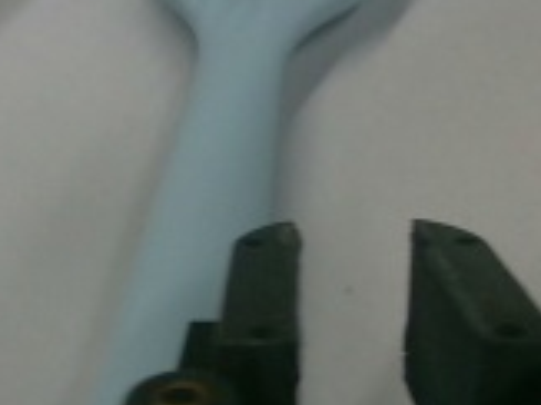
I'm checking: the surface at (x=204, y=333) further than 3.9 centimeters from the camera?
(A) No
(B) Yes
(B) Yes
